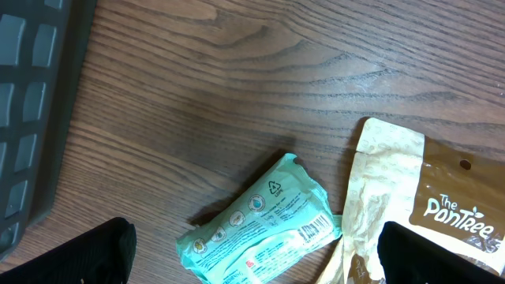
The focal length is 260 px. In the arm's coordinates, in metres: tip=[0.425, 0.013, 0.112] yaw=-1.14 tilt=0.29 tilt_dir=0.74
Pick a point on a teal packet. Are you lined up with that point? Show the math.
Teal packet: at (278, 223)
Going straight down, the gripper lands at: (265, 158)
Error right in the image ≈ 0.012 m
Error up in the image ≈ -0.043 m
Image right, in the arm's axes = (cos(yaw), sin(yaw)) = (cos(-1.14), sin(-1.14)) = (0.418, -0.909)
Image up, in the arm's axes = (-sin(yaw), cos(yaw)) = (0.909, 0.418)
Move = error right × image right + error up × image up = 0.012 × (0.418, -0.909) + (-0.043) × (0.909, 0.418) = (-0.034, -0.029) m
Target = tip + move = (0.425, 0.013) + (-0.034, -0.029) = (0.391, -0.016) m
Distance to move = √((-0.034)² + (-0.029)²) = 0.045 m
Lined up (within 0.02 m)? 0.045 ≥ 0.02, so no
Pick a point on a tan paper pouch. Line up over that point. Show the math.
Tan paper pouch: at (427, 186)
Going straight down, the gripper lands at: (265, 158)
Error right in the image ≈ 0.111 m
Error up in the image ≈ -0.008 m
Image right, in the arm's axes = (cos(yaw), sin(yaw)) = (cos(-1.14), sin(-1.14)) = (0.418, -0.909)
Image up, in the arm's axes = (-sin(yaw), cos(yaw)) = (0.909, 0.418)
Move = error right × image right + error up × image up = 0.111 × (0.418, -0.909) + (-0.008) × (0.909, 0.418) = (0.039, -0.104) m
Target = tip + move = (0.425, 0.013) + (0.039, -0.104) = (0.464, -0.091) m
Distance to move = √(0.039² + (-0.104)²) = 0.111 m
Lined up before moving (within 0.02 m)? 0.111 ≥ 0.02, so no
